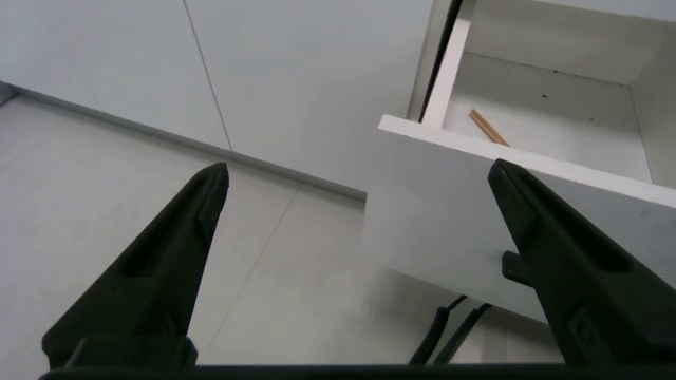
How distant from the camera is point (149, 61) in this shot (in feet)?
2.15

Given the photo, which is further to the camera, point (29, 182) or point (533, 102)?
point (29, 182)

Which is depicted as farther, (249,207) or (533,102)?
(249,207)

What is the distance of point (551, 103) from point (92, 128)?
1.06 metres

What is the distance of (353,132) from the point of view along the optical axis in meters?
0.58

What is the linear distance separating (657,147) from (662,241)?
31.7cm

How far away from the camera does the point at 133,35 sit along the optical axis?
61.7 centimetres

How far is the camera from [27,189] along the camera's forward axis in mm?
811

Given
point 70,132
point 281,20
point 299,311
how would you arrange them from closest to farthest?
1. point 281,20
2. point 299,311
3. point 70,132

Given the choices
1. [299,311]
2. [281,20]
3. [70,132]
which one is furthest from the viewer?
[70,132]

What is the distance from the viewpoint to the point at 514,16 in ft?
1.65

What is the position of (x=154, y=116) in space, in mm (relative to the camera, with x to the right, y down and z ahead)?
(-418, -179, 792)

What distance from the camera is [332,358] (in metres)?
0.59

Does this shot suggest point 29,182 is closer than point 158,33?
No

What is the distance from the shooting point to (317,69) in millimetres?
517

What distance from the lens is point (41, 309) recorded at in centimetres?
65.0

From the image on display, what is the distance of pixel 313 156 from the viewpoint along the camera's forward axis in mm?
675

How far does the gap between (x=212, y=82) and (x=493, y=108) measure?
0.48 metres

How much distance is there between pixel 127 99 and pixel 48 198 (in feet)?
0.98

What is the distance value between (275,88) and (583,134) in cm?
46.6

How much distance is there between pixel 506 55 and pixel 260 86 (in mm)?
408

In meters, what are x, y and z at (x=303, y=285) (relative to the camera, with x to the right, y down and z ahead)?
(-0.062, 0.176, 0.663)

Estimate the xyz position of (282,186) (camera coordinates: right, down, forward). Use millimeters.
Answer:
(-123, -18, 796)
